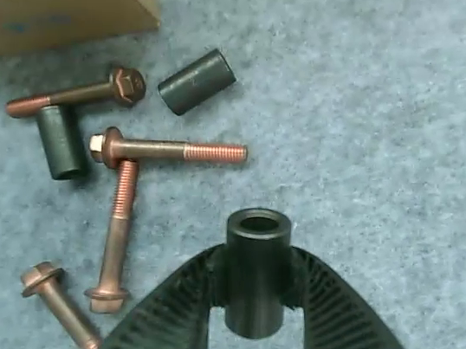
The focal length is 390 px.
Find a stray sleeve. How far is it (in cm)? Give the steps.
Position in the image: (196, 81)
Edges: (165, 102), (227, 63)
Size in the image = √((227 - 165)² + (102 - 63)²) = 73 px
Real size ≈ 3.4 cm
Distance from the camera = focal length × real size / size in the image = 390 × 3.4 / 73 = 18.2 cm
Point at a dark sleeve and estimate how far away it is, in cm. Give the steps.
Position in the image: (63, 141)
Edges: (53, 106), (72, 179)
Size in the image = √((72 - 53)² + (179 - 106)²) = 75 px
Real size ≈ 3.7 cm
Distance from the camera = focal length × real size / size in the image = 390 × 3.7 / 75 = 19.2 cm
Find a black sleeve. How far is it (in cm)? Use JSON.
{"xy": [256, 277], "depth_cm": 10.7}
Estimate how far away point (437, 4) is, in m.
0.19
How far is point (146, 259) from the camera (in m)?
0.20
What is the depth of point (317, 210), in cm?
18.9
